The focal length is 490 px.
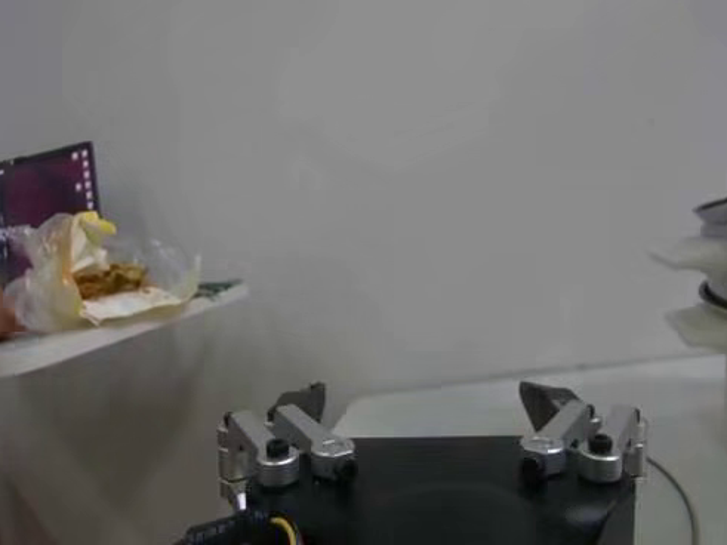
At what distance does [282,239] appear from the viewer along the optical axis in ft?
2.55

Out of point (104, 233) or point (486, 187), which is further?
point (486, 187)

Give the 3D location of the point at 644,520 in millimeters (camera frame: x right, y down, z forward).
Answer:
(212, 187, 350)

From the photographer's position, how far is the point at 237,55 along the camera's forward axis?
756 mm

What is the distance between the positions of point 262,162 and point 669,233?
0.59 meters

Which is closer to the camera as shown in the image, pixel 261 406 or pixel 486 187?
pixel 486 187

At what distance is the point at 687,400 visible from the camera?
52.0 cm

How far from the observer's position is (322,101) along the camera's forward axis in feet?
2.40

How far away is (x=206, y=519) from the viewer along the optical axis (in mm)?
885

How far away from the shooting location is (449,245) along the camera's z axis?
0.71 metres

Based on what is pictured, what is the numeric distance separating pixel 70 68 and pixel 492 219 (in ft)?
2.40

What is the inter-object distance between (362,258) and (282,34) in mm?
350

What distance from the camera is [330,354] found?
0.78 metres

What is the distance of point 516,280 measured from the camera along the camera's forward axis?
690 mm

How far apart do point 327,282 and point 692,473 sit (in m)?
0.53

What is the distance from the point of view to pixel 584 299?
668 millimetres

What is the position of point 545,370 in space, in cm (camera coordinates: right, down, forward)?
(26.5, 14.3, 69.1)

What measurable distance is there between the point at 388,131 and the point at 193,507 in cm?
73.9

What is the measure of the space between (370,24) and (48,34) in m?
0.55

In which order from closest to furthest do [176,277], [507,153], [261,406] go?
[176,277], [507,153], [261,406]

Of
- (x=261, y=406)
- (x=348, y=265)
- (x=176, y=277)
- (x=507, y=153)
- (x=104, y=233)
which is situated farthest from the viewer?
(x=261, y=406)

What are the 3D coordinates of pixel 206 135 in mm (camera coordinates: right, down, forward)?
(-246, -216, 789)

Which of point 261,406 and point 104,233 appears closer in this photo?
point 104,233
